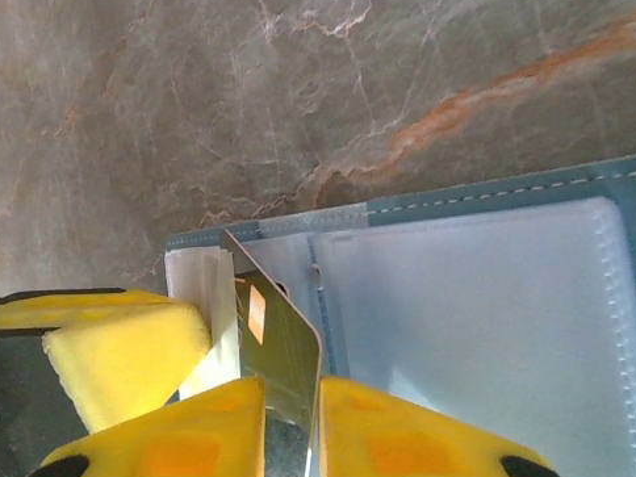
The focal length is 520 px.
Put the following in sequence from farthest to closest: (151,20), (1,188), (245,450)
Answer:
(1,188)
(151,20)
(245,450)

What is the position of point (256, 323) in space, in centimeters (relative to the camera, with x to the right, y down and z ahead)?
(-1.4, 2.0, 11.9)

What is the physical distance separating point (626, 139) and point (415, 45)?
4.2cm

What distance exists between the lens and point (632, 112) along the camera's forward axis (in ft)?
0.252

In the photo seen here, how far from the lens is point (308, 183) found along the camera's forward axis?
0.420 ft

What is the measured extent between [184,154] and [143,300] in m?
0.050

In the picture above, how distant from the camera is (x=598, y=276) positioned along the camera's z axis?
83mm

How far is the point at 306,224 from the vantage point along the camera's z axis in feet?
0.429

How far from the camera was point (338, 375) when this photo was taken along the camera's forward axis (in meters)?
0.127

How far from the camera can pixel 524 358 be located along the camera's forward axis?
93 mm

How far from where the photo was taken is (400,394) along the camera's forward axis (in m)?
0.114

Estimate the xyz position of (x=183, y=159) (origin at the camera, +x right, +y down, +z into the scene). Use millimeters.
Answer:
(-45, -26, 168)

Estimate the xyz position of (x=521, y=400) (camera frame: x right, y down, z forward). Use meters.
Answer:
(0.036, 0.029, 0.095)

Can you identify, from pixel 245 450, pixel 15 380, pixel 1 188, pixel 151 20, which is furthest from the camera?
pixel 1 188

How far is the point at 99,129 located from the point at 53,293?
82 millimetres

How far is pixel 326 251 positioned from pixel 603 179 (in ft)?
0.207

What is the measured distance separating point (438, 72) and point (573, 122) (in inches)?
1.06

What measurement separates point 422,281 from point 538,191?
0.096 feet

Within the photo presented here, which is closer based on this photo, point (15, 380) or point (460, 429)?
point (460, 429)

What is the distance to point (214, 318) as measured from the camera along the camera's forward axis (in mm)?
142

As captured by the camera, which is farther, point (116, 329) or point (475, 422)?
point (116, 329)

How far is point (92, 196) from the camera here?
9.08 inches

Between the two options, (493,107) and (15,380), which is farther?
(15,380)
